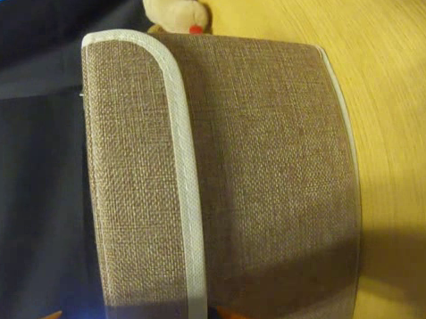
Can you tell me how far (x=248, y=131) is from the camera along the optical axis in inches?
6.56

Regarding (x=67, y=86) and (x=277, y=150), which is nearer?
(x=277, y=150)

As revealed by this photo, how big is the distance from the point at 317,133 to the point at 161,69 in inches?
4.32

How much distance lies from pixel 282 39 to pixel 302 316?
274mm

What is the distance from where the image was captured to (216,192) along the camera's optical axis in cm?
15.3

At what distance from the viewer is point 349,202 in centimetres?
19.1

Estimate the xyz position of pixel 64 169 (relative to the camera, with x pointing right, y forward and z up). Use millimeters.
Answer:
(-528, 951, -33)

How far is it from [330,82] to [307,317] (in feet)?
0.628

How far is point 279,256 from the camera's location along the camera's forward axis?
0.534ft

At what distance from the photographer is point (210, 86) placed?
16.2cm

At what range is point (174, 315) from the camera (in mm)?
123

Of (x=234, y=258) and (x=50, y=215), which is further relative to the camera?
(x=50, y=215)

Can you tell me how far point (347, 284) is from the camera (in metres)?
0.184

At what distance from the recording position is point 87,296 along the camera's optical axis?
33.04 inches

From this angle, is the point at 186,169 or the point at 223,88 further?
the point at 223,88

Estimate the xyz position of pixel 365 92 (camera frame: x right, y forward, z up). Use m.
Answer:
(0.113, 0.187, 0.058)

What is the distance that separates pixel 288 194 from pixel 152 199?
8.3cm

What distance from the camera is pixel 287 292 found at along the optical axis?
0.533ft

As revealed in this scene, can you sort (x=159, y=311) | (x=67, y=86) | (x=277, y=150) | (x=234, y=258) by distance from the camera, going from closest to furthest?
(x=159, y=311) → (x=234, y=258) → (x=277, y=150) → (x=67, y=86)

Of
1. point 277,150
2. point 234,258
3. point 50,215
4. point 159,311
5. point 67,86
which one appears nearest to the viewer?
point 159,311

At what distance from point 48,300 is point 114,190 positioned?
999mm

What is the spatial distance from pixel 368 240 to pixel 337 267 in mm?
37

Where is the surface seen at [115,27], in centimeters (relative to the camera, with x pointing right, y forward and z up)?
(-28.3, 83.9, 51.2)
